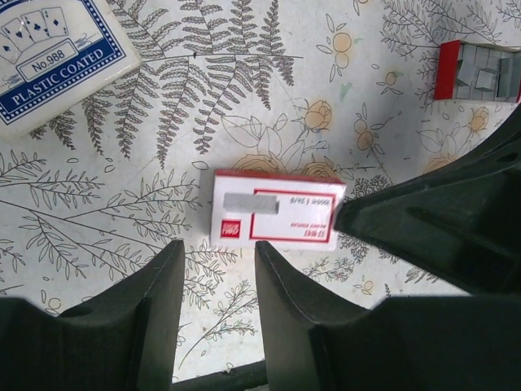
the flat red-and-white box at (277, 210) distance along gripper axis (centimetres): 3.1
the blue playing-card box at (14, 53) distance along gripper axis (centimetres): 4.5
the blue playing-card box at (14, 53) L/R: left
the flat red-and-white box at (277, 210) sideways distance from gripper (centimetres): right: 2.9
